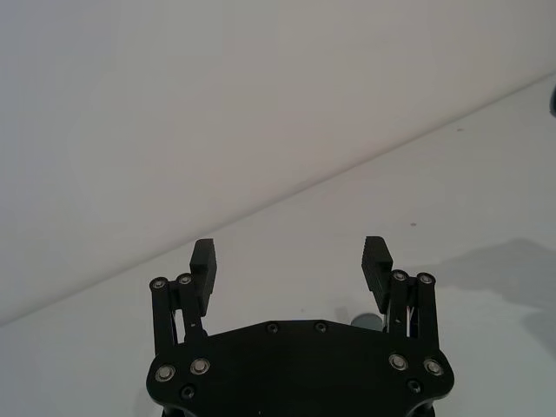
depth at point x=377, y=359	10 centimeters
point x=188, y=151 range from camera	39 centimeters
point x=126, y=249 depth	41 centimeters
